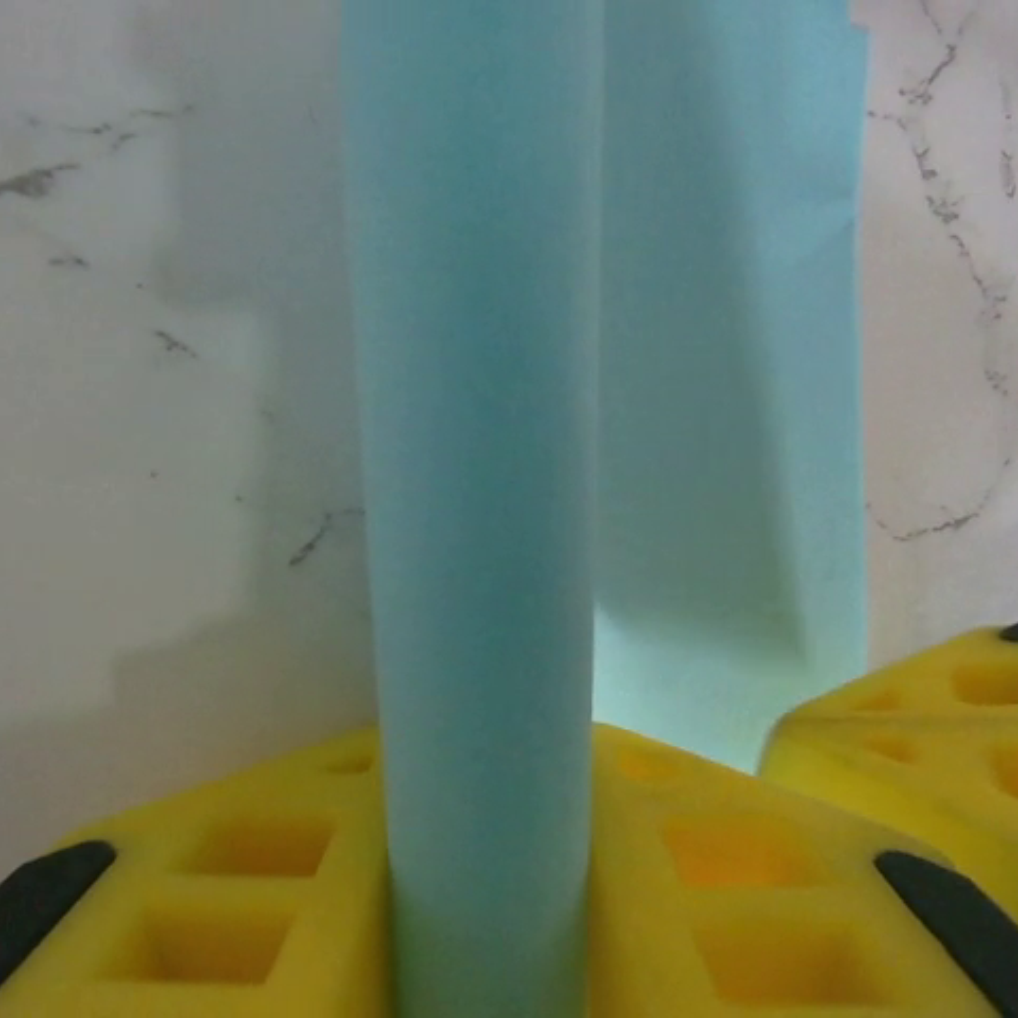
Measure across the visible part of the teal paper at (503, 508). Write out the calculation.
Real size ≈ 1.5 cm
Endpoints: (367, 508), (592, 508)
Size in the image = 592 - 367 = 225 px
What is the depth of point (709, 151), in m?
0.092
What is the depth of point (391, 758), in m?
0.063
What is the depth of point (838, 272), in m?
0.106
